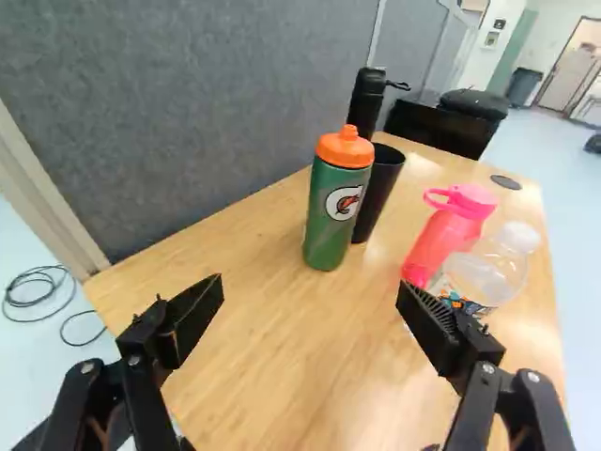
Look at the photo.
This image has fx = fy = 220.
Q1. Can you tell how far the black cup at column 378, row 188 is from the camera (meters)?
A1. 0.351 m

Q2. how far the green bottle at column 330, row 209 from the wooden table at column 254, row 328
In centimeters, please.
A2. 18.7 cm

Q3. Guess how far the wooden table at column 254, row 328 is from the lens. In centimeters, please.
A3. 29.7 cm

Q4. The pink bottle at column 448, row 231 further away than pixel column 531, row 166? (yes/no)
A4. No

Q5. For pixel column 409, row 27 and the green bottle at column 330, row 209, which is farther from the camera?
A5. Pixel column 409, row 27

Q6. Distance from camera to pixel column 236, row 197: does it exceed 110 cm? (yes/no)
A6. No

